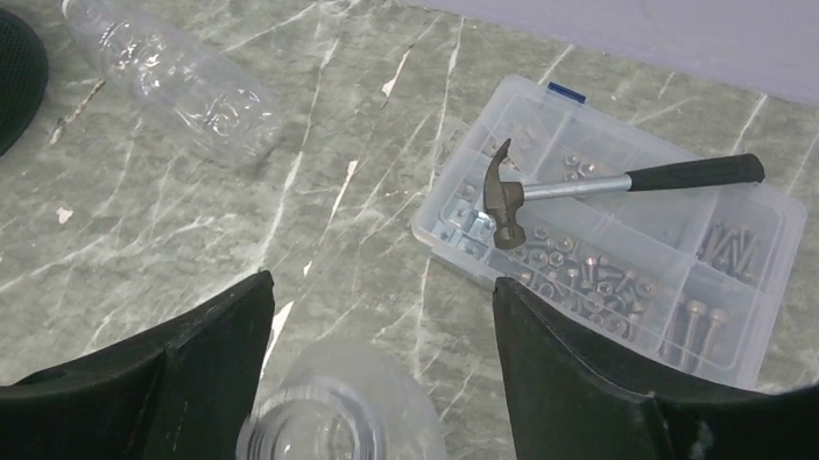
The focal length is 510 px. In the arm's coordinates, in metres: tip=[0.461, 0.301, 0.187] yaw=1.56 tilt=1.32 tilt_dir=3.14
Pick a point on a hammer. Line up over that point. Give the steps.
Hammer: pixel (726, 170)
Going straight down, the gripper lands at: (406, 379)
Error right in the picture ~ 0.192 m
Error up in the picture ~ 0.110 m
Picture right, in the arm's axes = (cos(yaw), sin(yaw)) = (cos(1.56), sin(1.56)) = (0.011, 1.000)
Picture up, in the arm's axes = (-sin(yaw), cos(yaw)) = (-1.000, 0.011)
Move = error right * picture right + error up * picture up = 0.192 * (0.011, 1.000) + 0.110 * (-1.000, 0.011) = (-0.108, 0.193) m
Goal = tip + move = (0.461, 0.301) + (-0.108, 0.193) = (0.353, 0.494) m
Length of the move = sqrt((-0.108)**2 + 0.193**2) = 0.221 m
Lined up before the move (within 0.02 m)? 0.221 >= 0.02, so no
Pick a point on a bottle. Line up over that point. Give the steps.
Bottle: pixel (190, 89)
Going straight down, the gripper lands at: (406, 379)
Error right in the picture ~ -0.141 m
Error up in the picture ~ 0.179 m
Picture right, in the arm's axes = (cos(yaw), sin(yaw)) = (cos(1.56), sin(1.56)) = (0.011, 1.000)
Picture up, in the arm's axes = (-sin(yaw), cos(yaw)) = (-1.000, 0.011)
Move = error right * picture right + error up * picture up = -0.141 * (0.011, 1.000) + 0.179 * (-1.000, 0.011) = (-0.181, -0.139) m
Goal = tip + move = (0.461, 0.301) + (-0.181, -0.139) = (0.280, 0.162) m
Length of the move = sqrt((-0.181)**2 + (-0.139)**2) = 0.228 m
Lined up before the move (within 0.02 m)? 0.228 >= 0.02, so no
